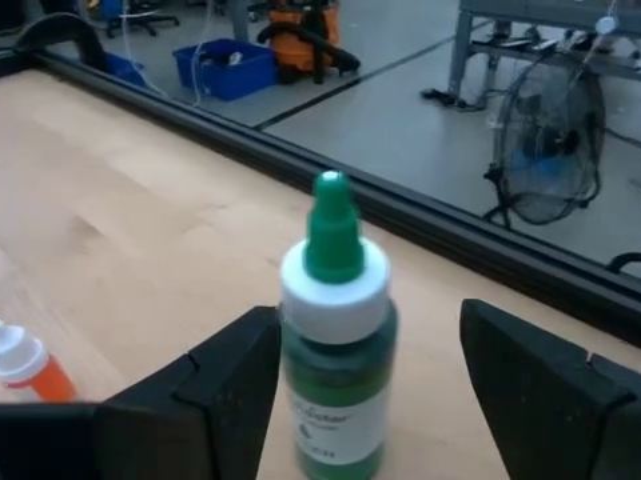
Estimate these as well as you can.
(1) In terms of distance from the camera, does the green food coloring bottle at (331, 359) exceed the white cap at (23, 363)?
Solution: No
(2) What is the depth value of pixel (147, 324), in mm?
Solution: 217 millimeters
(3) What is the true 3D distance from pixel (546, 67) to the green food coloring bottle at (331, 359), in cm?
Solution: 161.4 centimeters
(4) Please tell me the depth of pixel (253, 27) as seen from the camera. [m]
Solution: 3.230 meters
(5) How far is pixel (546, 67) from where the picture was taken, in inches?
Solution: 55.5 inches
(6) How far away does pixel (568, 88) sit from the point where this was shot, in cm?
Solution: 142.0 centimeters
